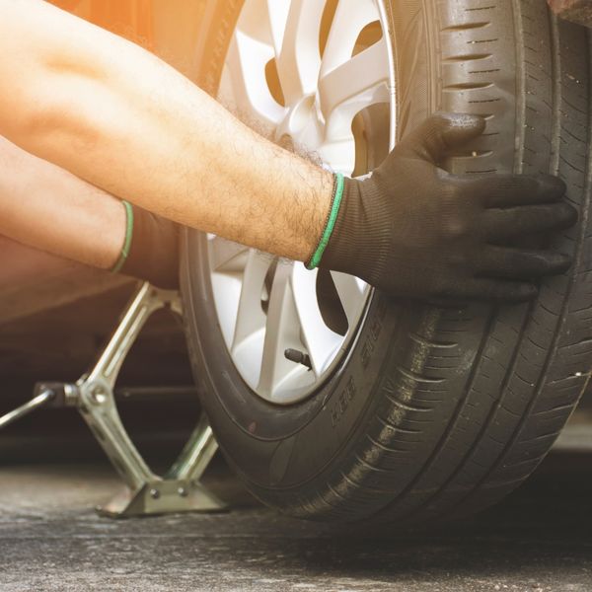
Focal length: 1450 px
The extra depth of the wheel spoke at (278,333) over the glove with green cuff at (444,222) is 0.9 ft.
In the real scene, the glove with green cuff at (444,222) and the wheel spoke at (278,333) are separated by 1.1 ft, point to point.
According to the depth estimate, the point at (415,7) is 4.3 ft from the camera.
